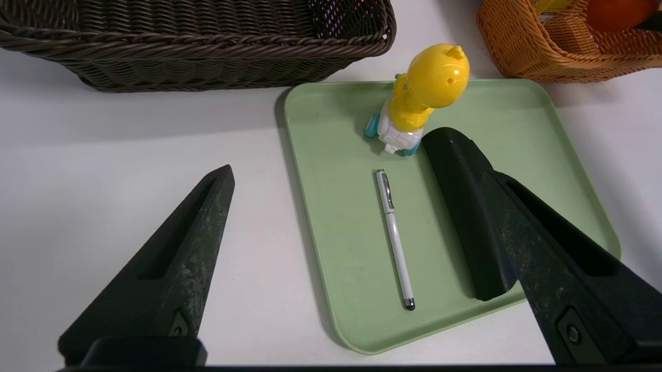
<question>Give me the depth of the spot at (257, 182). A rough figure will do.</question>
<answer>31 cm</answer>
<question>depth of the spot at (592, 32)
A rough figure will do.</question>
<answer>56 cm</answer>
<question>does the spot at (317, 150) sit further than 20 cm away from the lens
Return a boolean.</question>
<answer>true</answer>
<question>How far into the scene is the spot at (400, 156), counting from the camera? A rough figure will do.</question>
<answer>37 cm</answer>
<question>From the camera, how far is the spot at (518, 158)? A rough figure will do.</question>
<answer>42 cm</answer>
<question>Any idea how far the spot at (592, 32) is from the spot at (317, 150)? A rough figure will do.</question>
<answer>55 cm</answer>
